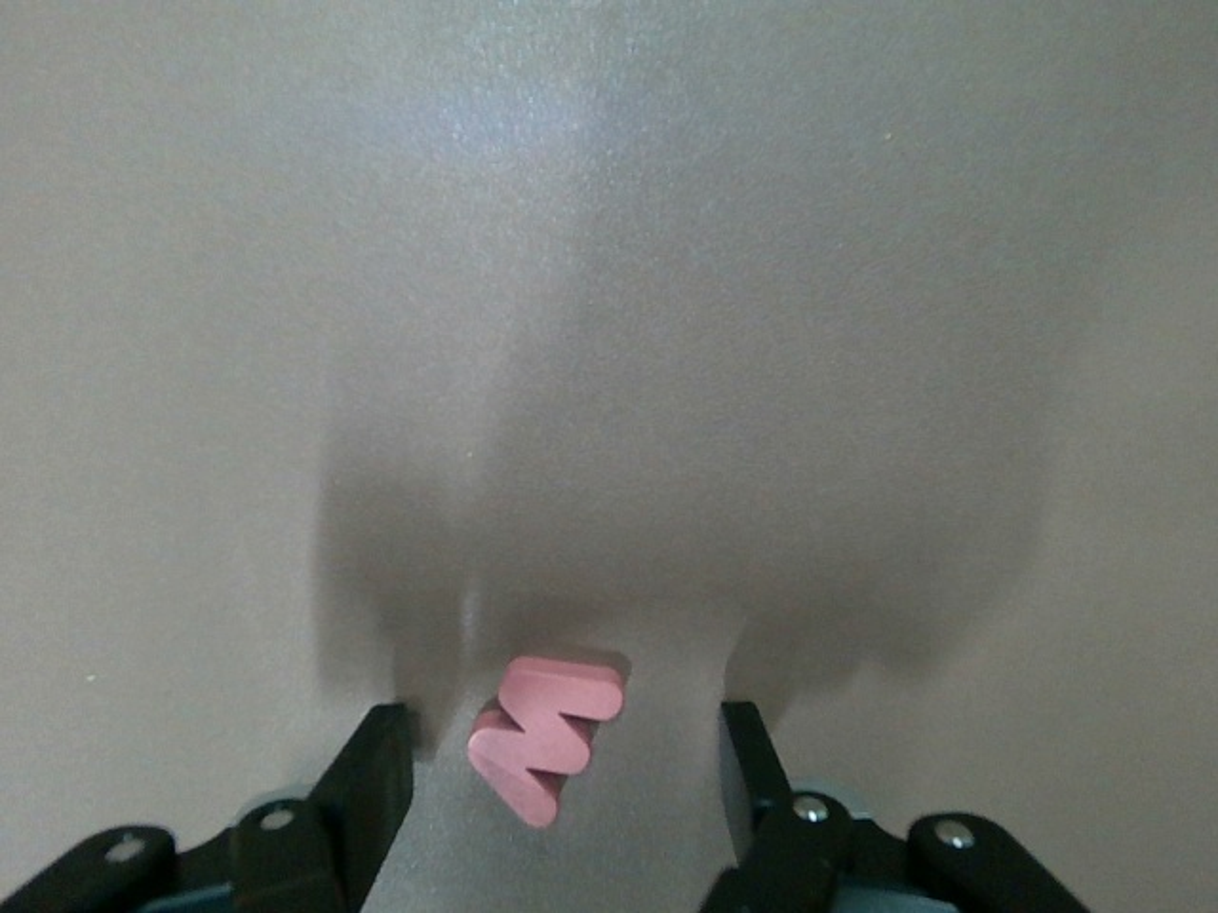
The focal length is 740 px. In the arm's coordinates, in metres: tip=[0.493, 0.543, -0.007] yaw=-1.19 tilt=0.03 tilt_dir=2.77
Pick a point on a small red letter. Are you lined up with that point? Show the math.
Small red letter: pixel (549, 733)
Spot straight below the gripper: (564, 727)
Gap right in the picture ≈ -0.002 m
Gap up in the picture ≈ 0.004 m
Picture right, in the arm's axes = (cos(yaw), sin(yaw)) = (cos(-1.19), sin(-1.19)) = (0.372, -0.928)
Picture up, in the arm's axes = (-sin(yaw), cos(yaw)) = (0.928, 0.372)
Move = gap right * picture right + gap up * picture up = -0.002 * (0.372, -0.928) + 0.004 * (0.928, 0.372) = (0.003, 0.003) m
Goal = tip + move = (0.493, 0.543) + (0.003, 0.003) = (0.496, 0.546) m
Distance to move = sqrt(0.003^2 + 0.003^2) = 0.004 m
Lined up (within 0.02 m)? 0.004 < 0.02, so yes
